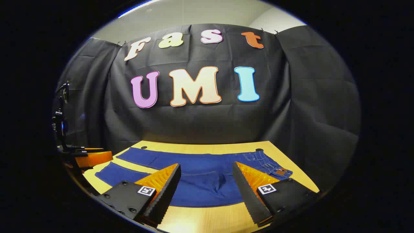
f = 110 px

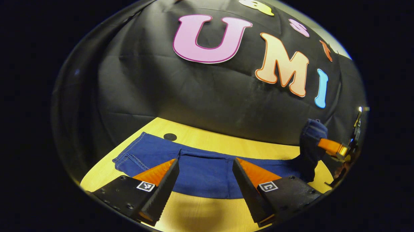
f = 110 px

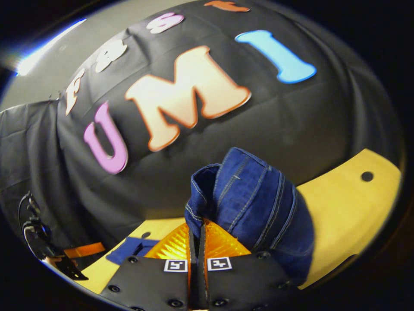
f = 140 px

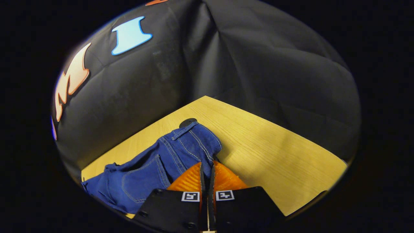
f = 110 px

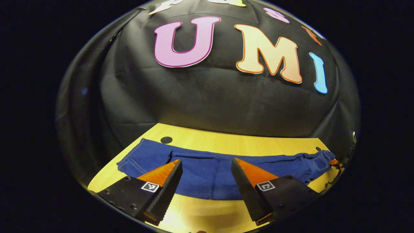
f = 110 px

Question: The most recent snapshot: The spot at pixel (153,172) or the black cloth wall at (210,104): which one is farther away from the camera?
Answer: the black cloth wall at (210,104)

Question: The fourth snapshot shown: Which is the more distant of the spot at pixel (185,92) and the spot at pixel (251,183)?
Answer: the spot at pixel (185,92)

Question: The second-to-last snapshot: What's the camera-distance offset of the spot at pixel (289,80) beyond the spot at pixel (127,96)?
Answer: 2.1 inches

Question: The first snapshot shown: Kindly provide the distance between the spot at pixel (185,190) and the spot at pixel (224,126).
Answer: 23.1 inches

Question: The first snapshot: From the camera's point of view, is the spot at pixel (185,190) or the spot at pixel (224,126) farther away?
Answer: the spot at pixel (224,126)

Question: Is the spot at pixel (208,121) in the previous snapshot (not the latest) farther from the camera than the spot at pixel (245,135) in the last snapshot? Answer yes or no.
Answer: no

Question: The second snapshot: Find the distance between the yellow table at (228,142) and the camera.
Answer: 17.7 inches

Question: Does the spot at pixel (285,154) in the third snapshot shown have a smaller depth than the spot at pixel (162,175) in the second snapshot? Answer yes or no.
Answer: no

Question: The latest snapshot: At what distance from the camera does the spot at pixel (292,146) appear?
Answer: 14.3 inches

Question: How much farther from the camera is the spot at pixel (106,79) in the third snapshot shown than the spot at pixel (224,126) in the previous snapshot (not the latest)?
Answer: 7.5 inches

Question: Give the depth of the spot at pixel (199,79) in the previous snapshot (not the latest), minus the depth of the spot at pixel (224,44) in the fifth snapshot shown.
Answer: 7.5 inches

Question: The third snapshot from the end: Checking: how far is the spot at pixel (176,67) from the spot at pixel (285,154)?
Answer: 20.0 inches

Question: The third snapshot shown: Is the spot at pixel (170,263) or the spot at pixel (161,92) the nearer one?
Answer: the spot at pixel (170,263)

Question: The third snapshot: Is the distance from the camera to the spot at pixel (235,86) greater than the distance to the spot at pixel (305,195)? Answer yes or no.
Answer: yes

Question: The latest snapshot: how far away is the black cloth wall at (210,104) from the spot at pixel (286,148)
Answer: 16.6 inches

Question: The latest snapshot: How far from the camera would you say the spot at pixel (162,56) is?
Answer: 13.3 inches

